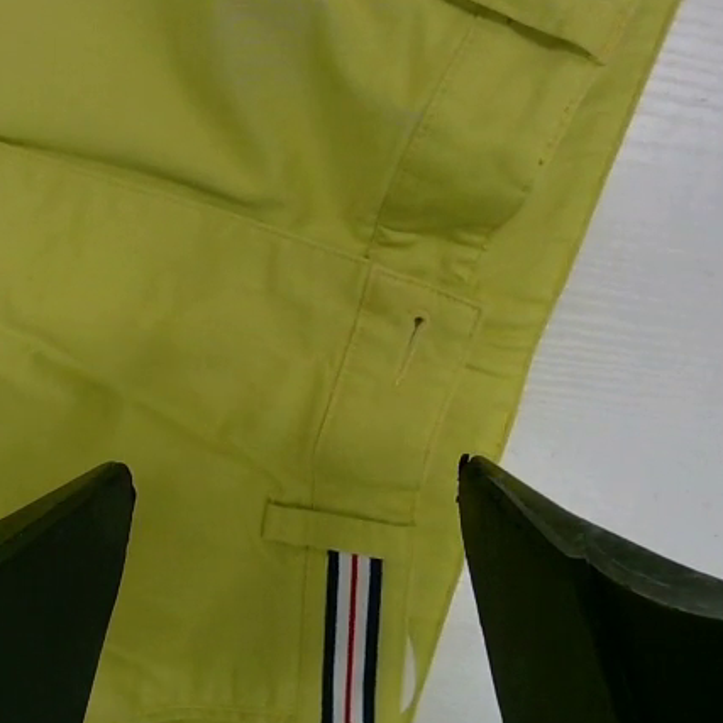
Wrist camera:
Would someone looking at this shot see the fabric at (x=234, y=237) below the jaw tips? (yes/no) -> No.
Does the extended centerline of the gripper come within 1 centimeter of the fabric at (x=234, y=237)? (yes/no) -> No.
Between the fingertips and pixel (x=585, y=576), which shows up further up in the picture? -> The fingertips.
